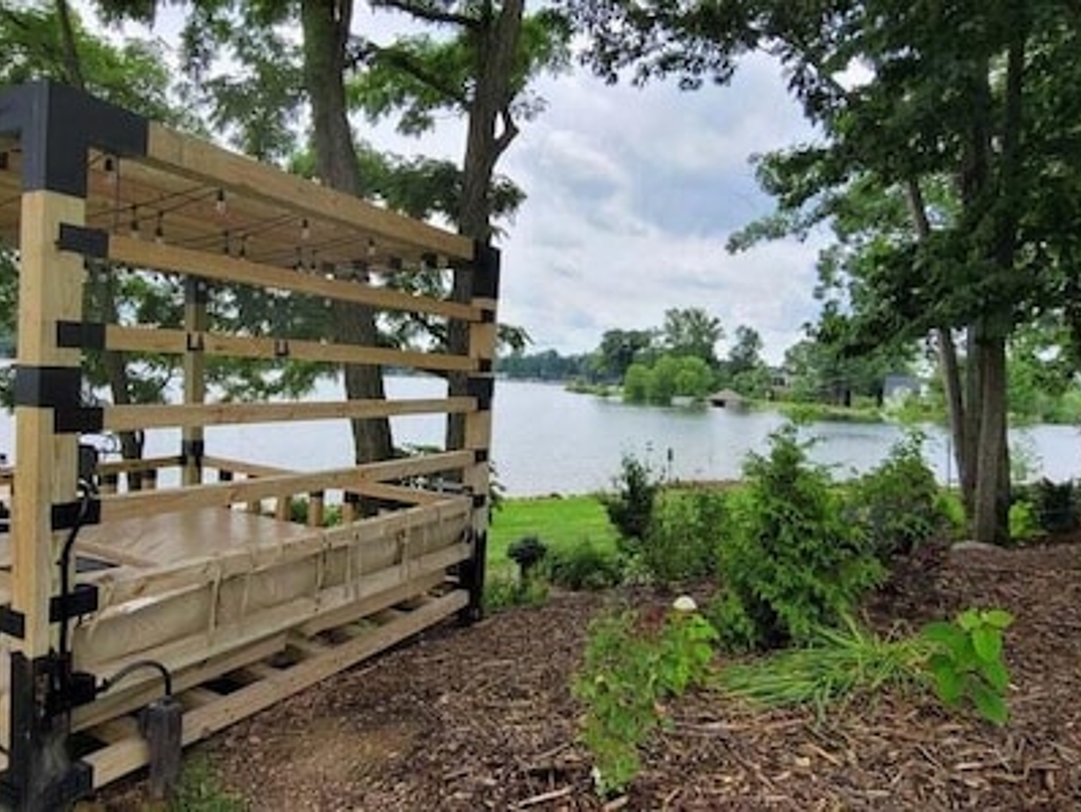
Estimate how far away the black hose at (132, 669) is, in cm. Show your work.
Edge pixels: (96, 686), (175, 692)
True size ~ 26.2 cm
Apparent size = sqrt((175 - 96)**2 + (692 - 686)**2) = 79 px
Focal length ~ 830 px
Distance from the camera = focal length * true size / apparent size = 830 * 26.2 / 79 = 275.3 cm
